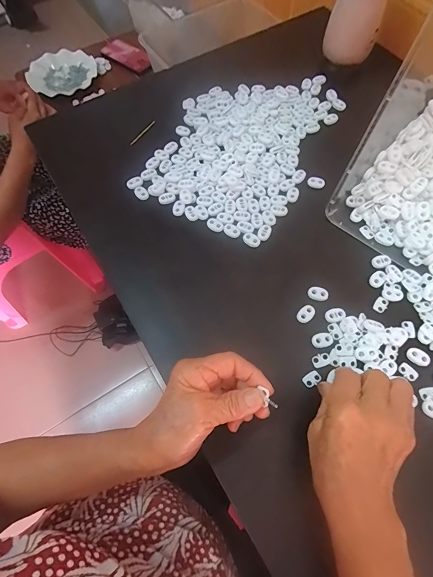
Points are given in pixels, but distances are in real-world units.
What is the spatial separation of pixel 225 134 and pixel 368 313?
0.317 metres

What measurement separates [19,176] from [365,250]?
0.744 metres

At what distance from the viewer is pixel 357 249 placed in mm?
379

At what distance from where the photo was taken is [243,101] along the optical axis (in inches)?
18.97

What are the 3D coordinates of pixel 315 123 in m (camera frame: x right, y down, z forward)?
(0.150, -0.250, 0.468)

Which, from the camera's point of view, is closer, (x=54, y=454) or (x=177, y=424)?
(x=177, y=424)

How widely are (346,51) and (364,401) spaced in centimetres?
52.5

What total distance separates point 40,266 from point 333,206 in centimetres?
119.3

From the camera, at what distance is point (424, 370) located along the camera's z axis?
0.324 m

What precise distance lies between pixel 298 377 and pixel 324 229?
190 mm

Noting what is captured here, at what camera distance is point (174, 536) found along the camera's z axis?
33.0 centimetres

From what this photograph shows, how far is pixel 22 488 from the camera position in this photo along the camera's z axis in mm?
286

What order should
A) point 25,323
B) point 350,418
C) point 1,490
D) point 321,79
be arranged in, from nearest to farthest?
point 350,418 < point 1,490 < point 321,79 < point 25,323

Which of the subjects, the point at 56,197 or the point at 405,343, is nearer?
the point at 405,343

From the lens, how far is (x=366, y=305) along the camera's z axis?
35.3cm

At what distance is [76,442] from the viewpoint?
294 millimetres

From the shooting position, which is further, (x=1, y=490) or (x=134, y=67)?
(x=134, y=67)

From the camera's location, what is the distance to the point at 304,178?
0.425 m

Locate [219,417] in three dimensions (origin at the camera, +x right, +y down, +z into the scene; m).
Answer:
(0.002, 0.104, 0.250)

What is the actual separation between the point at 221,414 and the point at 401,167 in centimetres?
34.6

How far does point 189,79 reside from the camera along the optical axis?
0.554m

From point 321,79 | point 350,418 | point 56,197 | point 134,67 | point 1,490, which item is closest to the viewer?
point 350,418

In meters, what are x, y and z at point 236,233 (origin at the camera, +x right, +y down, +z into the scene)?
(0.026, -0.069, 0.392)
